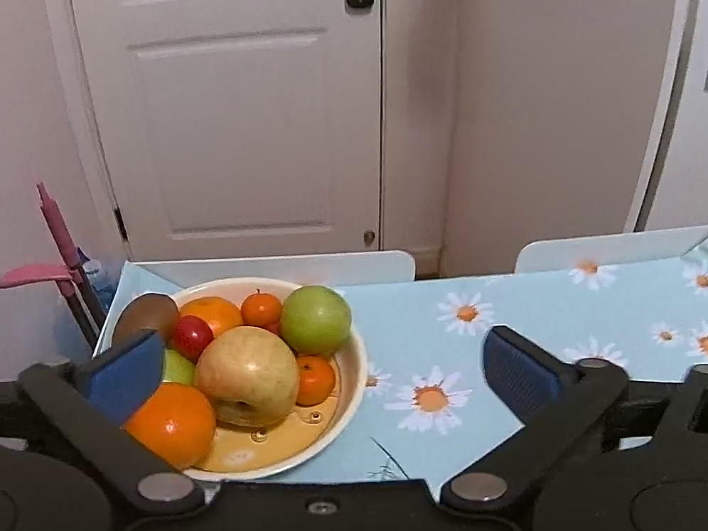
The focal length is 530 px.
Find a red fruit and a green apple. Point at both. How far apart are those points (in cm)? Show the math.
Red fruit: pixel (193, 335), depth ≈ 37.0 cm
Green apple: pixel (315, 316), depth ≈ 38.8 cm
Gap across the image ≈ 8.9 cm
Depth gap = 38.8 - 37.0 = 1.8 cm
Total distance = sqrt(gap across the image^2 + depth gap^2) = sqrt(8.9^2 + 1.8^2) = 9.1 cm
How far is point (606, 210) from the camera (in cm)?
62.3
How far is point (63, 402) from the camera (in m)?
0.079
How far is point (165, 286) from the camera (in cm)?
48.1
